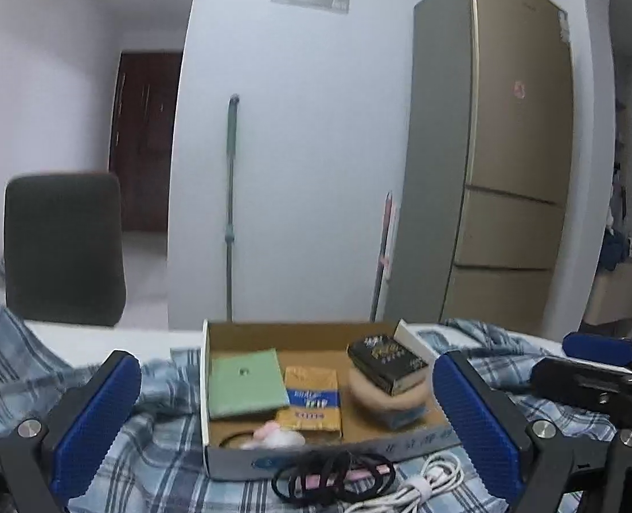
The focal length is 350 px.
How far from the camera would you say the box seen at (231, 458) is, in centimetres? 20.7
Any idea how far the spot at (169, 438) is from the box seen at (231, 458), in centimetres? 7.7
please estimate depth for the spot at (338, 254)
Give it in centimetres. 149.9
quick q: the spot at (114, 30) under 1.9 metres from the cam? no
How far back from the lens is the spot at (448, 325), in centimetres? 55.7
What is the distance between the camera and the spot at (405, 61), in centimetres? 133.9
